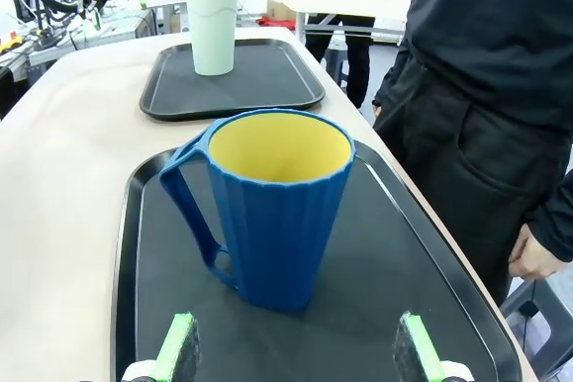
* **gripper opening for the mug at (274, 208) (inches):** 4
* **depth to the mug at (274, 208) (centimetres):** 17
